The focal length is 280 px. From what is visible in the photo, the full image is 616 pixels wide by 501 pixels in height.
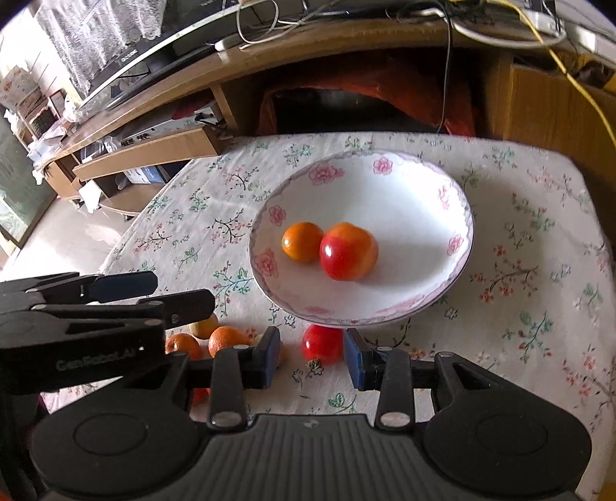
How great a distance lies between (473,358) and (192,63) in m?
0.713

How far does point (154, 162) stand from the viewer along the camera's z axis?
1.606 ft

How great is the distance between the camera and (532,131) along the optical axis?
0.233 metres

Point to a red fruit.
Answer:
(322, 344)

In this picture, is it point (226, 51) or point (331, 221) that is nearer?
point (331, 221)

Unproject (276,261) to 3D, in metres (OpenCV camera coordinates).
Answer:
(-0.028, -0.005, 0.239)

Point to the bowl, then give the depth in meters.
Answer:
(458, 216), 0.201 meters

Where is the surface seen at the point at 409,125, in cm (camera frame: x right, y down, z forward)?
(14.6, -20.8, 36.6)

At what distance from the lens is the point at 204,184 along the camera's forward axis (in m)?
0.375

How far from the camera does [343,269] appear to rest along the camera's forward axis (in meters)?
0.202

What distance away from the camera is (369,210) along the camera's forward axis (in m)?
0.260

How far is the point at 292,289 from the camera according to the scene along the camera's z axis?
0.219m

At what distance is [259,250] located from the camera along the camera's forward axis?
237 mm

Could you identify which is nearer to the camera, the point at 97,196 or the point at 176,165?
the point at 176,165

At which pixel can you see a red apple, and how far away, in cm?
(349, 251), 19.7 cm

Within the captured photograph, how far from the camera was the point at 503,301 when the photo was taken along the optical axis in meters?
0.177

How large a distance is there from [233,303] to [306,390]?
0.105 m

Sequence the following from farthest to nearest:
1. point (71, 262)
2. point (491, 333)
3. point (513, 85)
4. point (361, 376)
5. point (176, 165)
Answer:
1. point (71, 262)
2. point (176, 165)
3. point (513, 85)
4. point (491, 333)
5. point (361, 376)

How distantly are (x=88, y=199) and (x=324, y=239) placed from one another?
1.108 meters

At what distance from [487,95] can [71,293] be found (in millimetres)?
564
